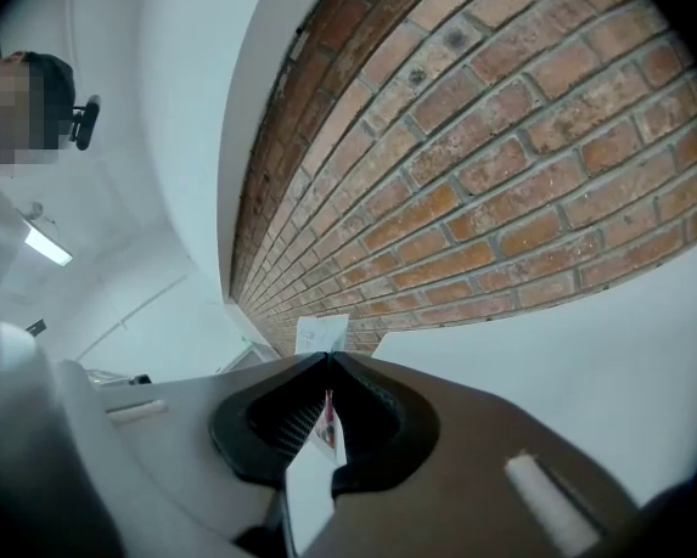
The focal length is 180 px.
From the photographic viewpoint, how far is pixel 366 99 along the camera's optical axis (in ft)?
0.753

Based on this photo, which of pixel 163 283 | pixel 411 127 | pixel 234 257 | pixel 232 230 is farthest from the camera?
pixel 163 283

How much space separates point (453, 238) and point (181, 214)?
1706mm

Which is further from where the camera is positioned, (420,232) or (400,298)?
(400,298)

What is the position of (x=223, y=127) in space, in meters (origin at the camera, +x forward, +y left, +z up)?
(0.259, 0.257, 0.318)

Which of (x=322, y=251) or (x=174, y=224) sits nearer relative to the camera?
(x=322, y=251)

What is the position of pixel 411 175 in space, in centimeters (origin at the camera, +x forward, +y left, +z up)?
(28.0, -11.1, 17.4)

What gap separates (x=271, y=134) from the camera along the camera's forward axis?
372 mm

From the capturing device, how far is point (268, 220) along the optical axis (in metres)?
0.619

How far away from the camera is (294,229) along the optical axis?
553mm

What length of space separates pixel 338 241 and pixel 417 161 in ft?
0.895

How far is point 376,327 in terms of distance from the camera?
0.601m

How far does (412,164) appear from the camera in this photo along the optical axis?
0.877 feet

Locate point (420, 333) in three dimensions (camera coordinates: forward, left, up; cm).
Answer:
(46.9, -19.1, -14.6)

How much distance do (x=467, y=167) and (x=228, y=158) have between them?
0.523 m

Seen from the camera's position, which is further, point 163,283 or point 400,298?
point 163,283

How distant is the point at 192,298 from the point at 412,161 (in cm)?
311.6

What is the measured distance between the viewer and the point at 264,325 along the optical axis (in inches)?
71.26

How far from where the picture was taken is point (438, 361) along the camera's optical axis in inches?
13.96

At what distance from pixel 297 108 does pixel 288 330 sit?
130.1cm

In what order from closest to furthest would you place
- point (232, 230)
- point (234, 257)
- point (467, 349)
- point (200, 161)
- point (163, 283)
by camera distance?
point (467, 349), point (200, 161), point (232, 230), point (234, 257), point (163, 283)

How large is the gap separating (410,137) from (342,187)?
6.86 inches

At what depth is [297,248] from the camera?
609mm
